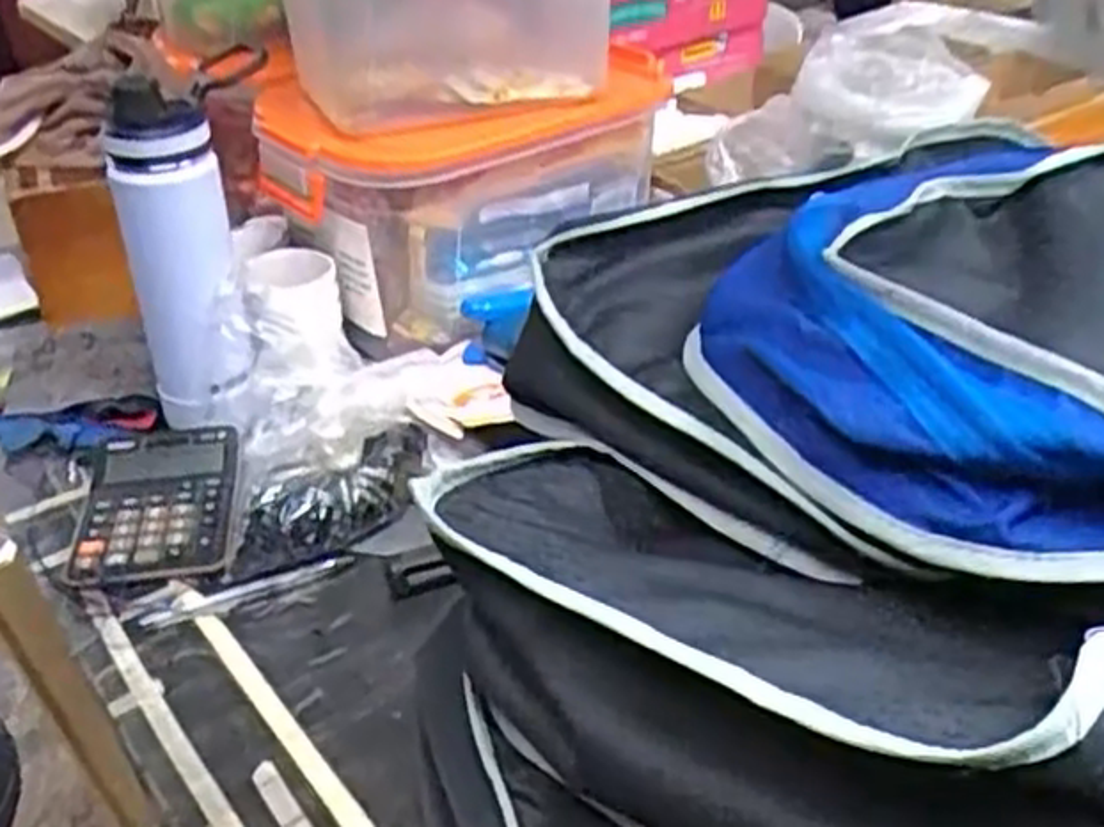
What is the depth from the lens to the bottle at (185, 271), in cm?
81.7
